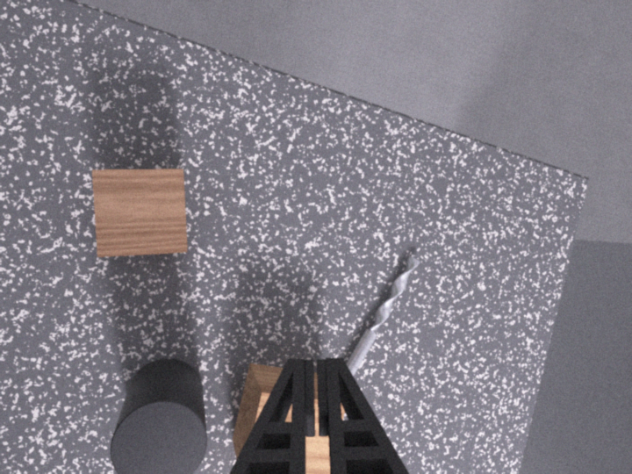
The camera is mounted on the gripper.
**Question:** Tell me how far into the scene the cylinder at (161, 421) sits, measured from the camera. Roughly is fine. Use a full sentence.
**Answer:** In camera coordinates, the cylinder at (161, 421) has a depth of 178 millimeters.

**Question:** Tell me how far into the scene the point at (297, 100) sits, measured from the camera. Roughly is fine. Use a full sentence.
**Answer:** In camera coordinates, the point at (297, 100) has a depth of 239 millimeters.

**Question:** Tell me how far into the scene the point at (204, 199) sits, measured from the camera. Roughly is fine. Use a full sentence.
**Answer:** In camera coordinates, the point at (204, 199) has a depth of 230 millimeters.

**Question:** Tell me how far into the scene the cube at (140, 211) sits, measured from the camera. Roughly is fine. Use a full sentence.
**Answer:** In camera coordinates, the cube at (140, 211) has a depth of 189 millimeters.

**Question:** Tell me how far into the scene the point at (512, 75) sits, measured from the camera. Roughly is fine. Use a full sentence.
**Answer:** In camera coordinates, the point at (512, 75) has a depth of 1253 millimeters.

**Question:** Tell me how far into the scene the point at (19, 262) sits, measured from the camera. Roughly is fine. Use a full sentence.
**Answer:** In camera coordinates, the point at (19, 262) has a depth of 209 millimeters.

